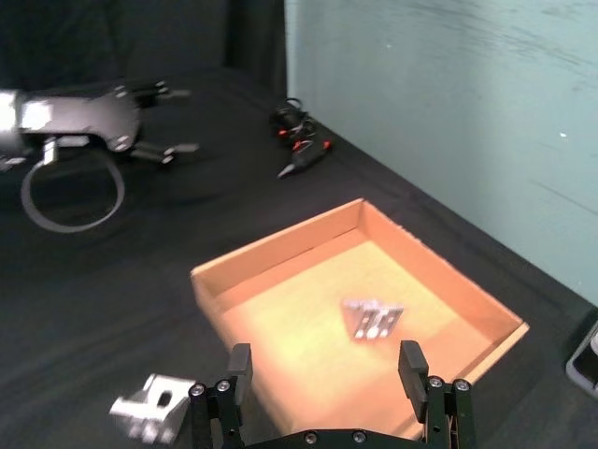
Can you tell how far the spot at pixel (x=184, y=320) is from the camera, in millimeters?
Answer:
322 mm
Camera distance of the spot at pixel (x=163, y=242), in millimeters?
Answer:
391 mm
How far from the camera would you say the spot at pixel (x=306, y=269) is, in millimeters?
Answer:
375 mm
